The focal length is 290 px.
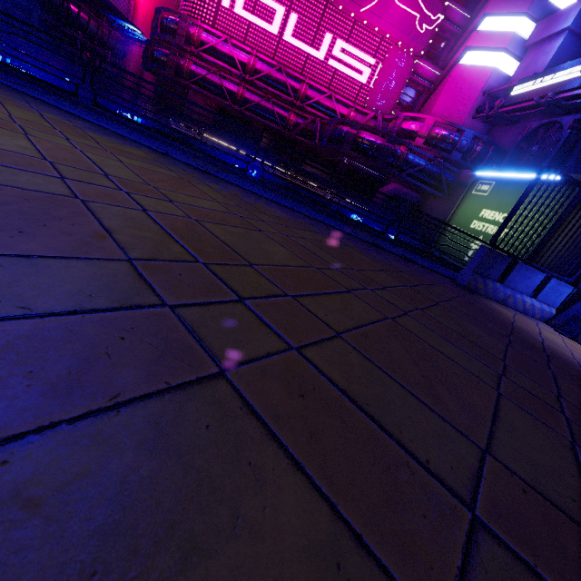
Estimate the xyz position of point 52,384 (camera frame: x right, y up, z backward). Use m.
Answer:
(-0.64, -0.25, -0.78)

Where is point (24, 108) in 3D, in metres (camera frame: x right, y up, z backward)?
(-3.75, 2.57, -4.10)

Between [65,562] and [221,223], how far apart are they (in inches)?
107

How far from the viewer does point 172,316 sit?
4.14 ft

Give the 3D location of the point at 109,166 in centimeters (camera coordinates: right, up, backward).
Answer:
(-196, 134, -314)

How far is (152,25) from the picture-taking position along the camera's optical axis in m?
27.4

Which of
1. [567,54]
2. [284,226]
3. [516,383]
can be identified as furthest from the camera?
[567,54]

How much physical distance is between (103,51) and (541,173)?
132 ft

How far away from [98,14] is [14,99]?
34546mm

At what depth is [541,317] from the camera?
6.94 metres

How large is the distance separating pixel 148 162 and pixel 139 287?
3.74m

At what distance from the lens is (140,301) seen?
1262 millimetres

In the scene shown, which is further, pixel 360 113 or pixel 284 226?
pixel 360 113

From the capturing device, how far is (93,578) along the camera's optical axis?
509 millimetres

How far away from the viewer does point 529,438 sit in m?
1.60

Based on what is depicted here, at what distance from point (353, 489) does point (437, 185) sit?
25.8m

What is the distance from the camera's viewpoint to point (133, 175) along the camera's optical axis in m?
3.23

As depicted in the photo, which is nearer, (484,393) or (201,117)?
(484,393)

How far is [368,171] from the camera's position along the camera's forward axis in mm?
32000

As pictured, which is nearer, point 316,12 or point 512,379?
point 512,379

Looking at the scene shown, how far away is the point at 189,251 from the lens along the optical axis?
1969 millimetres

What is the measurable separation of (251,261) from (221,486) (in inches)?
68.4

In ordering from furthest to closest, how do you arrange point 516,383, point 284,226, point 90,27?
point 90,27 → point 284,226 → point 516,383
